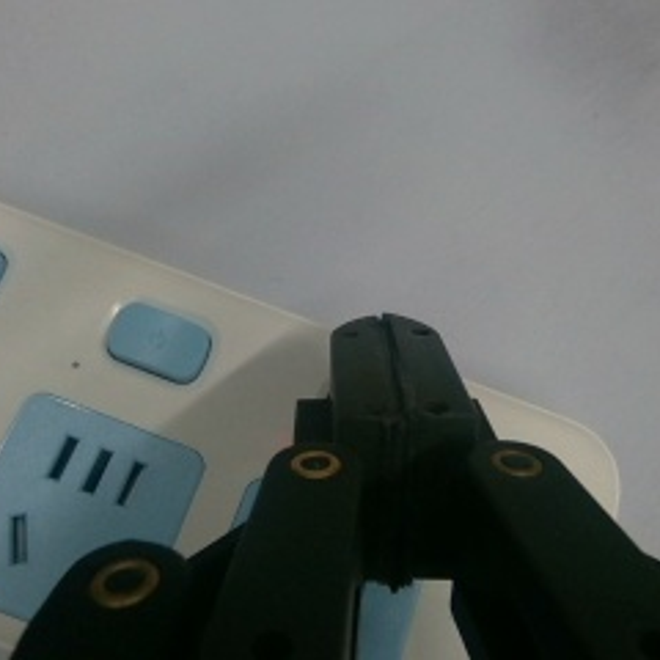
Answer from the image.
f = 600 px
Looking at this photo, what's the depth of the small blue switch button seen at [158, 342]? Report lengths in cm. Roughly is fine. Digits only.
11
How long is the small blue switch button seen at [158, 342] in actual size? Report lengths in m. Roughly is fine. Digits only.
0.02
